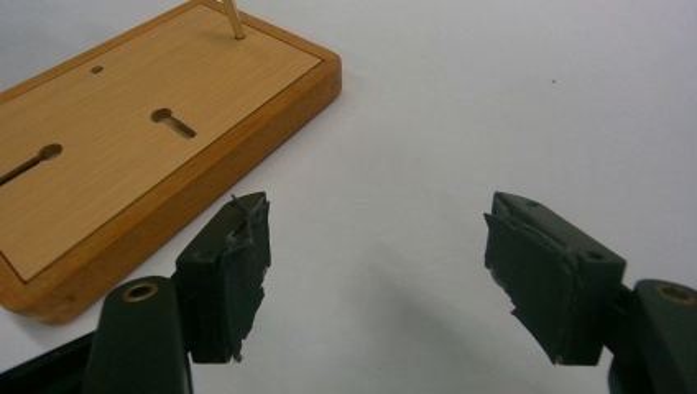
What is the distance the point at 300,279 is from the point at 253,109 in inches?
3.21

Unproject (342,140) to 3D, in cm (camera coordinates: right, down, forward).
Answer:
(-0.3, -2.9, 18.2)

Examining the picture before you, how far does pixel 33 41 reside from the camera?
0.237 meters

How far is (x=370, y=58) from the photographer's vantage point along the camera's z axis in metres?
0.222

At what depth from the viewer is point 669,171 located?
17.0 cm

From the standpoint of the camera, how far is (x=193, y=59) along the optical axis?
0.618ft

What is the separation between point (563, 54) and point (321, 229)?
193mm

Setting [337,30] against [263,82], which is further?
[337,30]

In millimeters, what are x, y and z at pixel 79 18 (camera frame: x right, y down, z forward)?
(-192, -128, 254)

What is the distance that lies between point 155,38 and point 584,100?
0.244 meters

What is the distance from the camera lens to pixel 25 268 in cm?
12.0

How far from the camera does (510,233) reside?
0.084 meters

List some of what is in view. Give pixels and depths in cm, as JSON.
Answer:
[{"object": "thin peg", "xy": [232, 20], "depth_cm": 19.5}]

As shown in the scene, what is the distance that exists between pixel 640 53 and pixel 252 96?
0.786 feet

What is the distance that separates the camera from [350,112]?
194mm

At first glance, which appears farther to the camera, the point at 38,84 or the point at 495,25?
the point at 495,25

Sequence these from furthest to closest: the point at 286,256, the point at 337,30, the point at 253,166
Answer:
the point at 337,30
the point at 253,166
the point at 286,256

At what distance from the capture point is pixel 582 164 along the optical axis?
17.3 cm
